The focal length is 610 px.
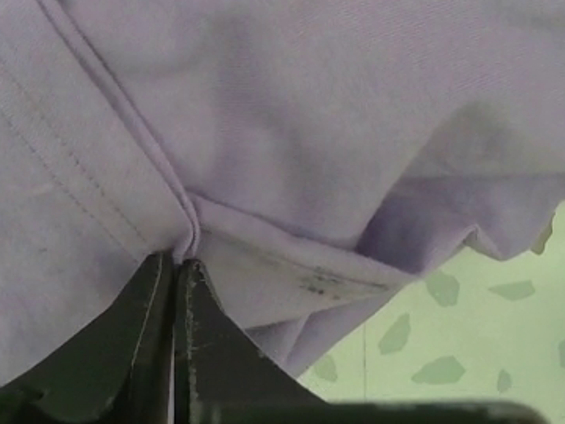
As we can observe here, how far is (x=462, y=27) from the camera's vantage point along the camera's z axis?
13.2 centimetres

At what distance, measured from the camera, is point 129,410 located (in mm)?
67

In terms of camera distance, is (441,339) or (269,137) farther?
(441,339)

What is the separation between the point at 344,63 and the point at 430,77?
1.9cm

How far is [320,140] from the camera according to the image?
0.433ft

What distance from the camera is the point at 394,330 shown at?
0.644ft

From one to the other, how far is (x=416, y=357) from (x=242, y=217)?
91mm

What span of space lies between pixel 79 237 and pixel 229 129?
43 mm

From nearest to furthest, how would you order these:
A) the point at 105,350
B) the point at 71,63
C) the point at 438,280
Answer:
the point at 105,350
the point at 71,63
the point at 438,280

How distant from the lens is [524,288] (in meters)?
0.203

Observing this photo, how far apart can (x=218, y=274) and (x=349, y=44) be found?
0.062 metres

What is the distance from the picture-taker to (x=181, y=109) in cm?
13.1

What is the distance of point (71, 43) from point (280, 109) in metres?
0.046

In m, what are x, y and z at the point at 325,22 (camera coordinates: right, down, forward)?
(0.008, -0.038, 0.122)

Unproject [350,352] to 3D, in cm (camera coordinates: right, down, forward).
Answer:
(2.0, 4.3, 19.5)

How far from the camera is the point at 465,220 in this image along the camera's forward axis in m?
0.152

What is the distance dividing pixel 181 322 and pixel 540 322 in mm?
144

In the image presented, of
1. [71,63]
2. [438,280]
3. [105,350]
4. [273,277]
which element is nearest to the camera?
[105,350]

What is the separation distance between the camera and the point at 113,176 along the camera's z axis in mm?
131

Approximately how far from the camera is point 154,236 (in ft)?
0.456

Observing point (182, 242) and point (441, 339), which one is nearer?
point (182, 242)

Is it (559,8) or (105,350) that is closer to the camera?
(105,350)

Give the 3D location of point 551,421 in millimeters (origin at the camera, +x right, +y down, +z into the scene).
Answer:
(89, 70, 220)
